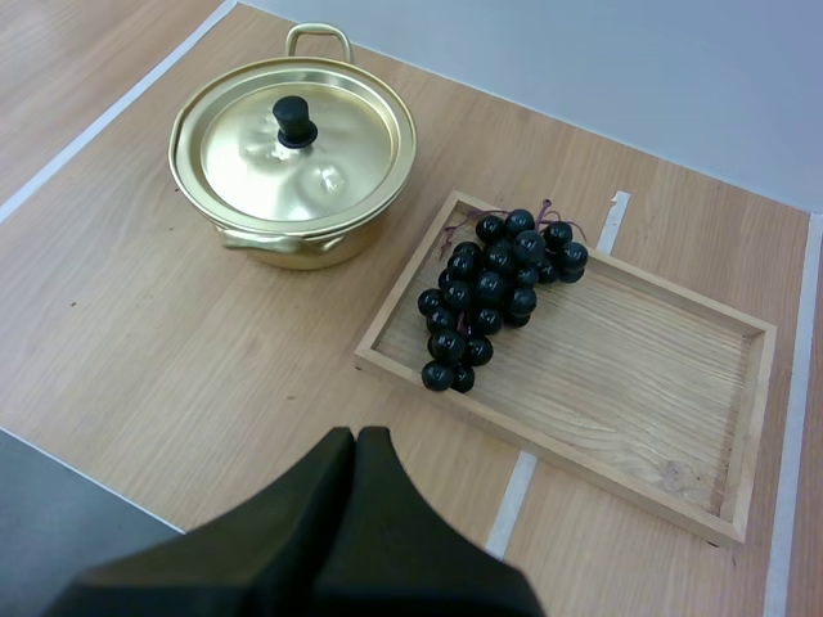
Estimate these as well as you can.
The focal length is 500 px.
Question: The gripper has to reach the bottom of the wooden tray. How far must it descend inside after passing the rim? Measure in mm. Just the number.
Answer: 17

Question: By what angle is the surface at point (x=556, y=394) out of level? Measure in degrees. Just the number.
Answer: 0

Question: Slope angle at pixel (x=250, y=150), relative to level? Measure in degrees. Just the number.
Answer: 6

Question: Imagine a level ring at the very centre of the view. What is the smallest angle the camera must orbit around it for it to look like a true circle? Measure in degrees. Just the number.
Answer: 28

